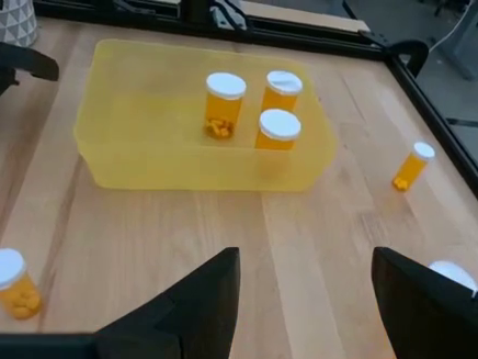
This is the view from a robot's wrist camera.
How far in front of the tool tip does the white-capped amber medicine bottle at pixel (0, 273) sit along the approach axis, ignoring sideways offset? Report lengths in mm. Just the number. 94
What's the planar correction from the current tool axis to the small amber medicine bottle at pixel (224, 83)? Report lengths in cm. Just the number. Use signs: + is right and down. [-6.4, -3.7]
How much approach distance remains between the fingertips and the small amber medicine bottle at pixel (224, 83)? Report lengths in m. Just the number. 0.322
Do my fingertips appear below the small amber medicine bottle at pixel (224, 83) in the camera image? yes
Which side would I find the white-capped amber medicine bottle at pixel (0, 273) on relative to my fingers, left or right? left
